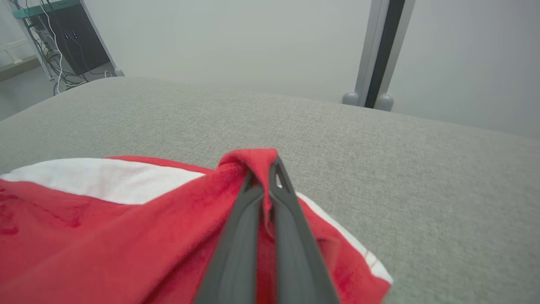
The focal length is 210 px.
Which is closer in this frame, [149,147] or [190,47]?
[149,147]

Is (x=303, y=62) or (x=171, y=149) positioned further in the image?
(x=303, y=62)

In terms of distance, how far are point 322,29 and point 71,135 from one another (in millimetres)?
549

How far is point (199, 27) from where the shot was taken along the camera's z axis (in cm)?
63.0

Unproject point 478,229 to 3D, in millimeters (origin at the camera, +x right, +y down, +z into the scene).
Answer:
(139, 41, 131)

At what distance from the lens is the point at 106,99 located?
35.3 cm

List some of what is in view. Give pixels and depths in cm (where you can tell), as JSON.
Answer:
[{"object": "post", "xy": [382, 50], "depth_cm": 50.6}, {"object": "shorts", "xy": [106, 236]}]

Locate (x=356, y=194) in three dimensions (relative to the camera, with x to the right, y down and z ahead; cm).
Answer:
(6.8, 2.1, 16.1)

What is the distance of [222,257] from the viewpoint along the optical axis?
0.197 feet

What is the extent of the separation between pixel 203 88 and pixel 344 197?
30.8 centimetres

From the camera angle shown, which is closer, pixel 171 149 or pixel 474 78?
pixel 171 149

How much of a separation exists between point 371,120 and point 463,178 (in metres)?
0.110

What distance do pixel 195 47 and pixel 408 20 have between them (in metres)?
0.601

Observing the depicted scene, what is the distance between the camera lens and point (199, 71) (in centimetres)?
73.7

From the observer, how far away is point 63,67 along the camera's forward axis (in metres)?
1.932

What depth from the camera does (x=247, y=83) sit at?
0.693 meters

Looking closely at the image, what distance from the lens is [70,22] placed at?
69.49 inches

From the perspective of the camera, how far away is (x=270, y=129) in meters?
0.240
